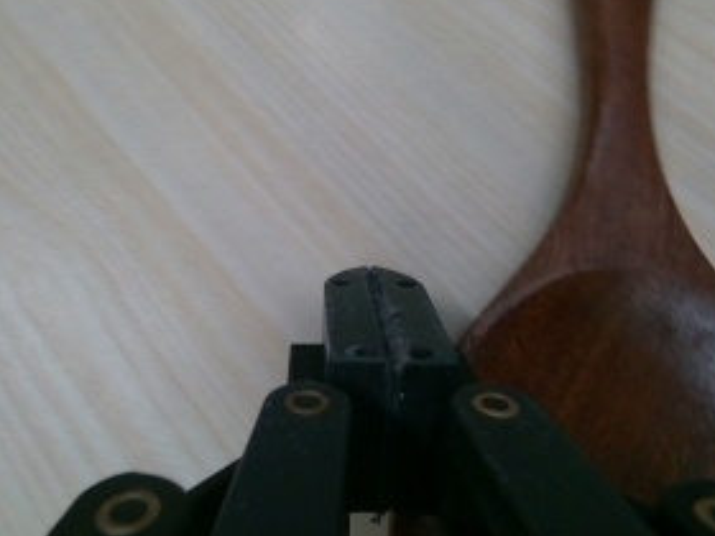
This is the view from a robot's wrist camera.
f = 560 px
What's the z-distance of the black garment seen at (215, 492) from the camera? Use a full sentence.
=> I don't see any black garment in this image.
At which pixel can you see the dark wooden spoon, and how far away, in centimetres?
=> (654, 348), 9.2 centimeters
